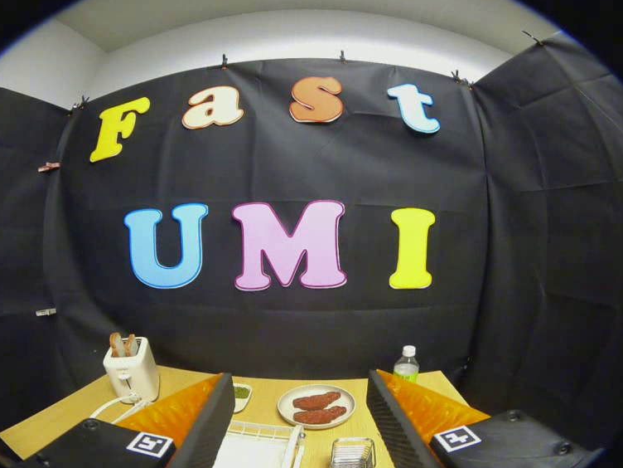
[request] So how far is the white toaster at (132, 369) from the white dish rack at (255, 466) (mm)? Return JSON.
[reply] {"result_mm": 412}
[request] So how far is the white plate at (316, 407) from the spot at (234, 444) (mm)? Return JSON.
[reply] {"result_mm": 240}
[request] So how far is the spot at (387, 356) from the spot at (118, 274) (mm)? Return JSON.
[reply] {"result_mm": 1019}
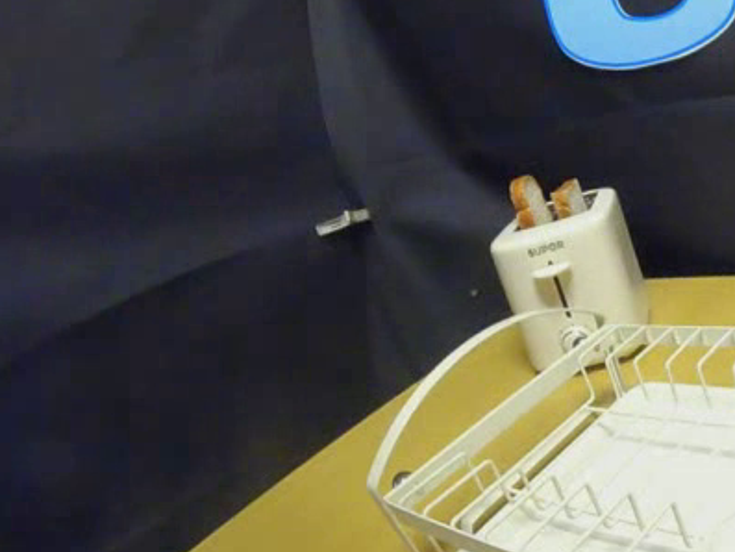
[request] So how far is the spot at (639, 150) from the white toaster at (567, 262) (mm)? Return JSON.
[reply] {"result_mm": 325}
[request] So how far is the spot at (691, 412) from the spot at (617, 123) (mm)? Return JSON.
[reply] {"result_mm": 511}
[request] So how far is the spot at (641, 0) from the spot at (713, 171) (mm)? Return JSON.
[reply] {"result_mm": 287}
